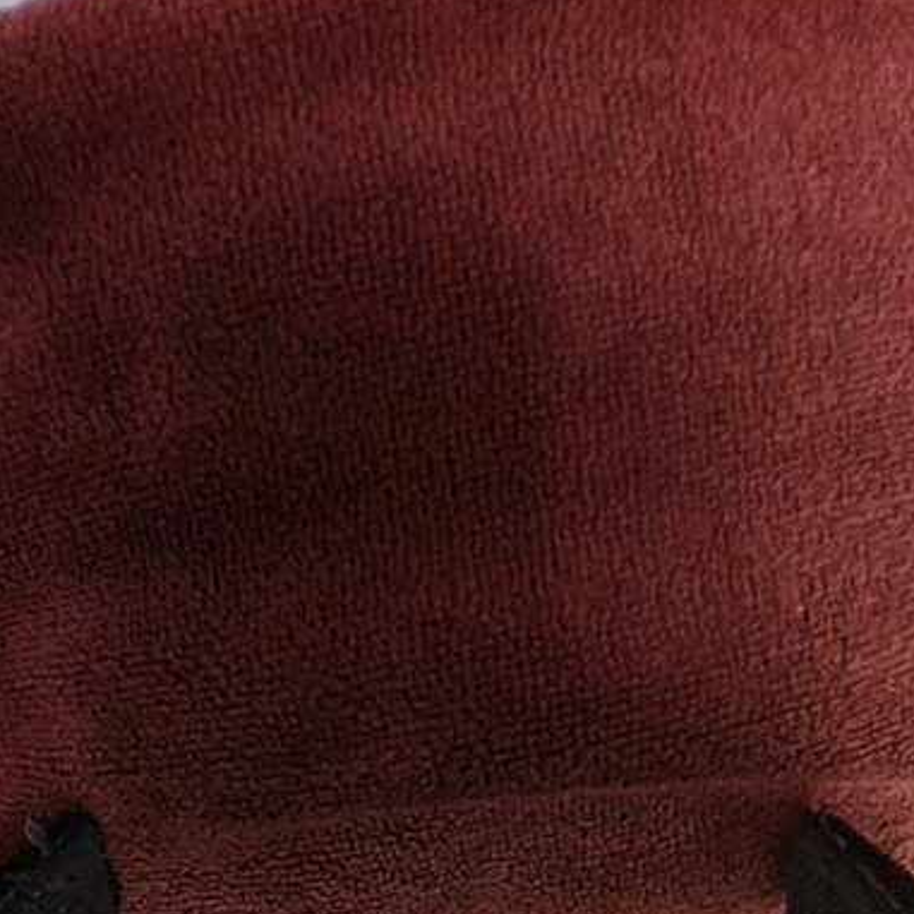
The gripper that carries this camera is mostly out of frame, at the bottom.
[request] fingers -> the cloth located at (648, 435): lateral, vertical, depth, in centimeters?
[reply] Right by 2 centimetres, up by 5 centimetres and forward by 1 centimetre
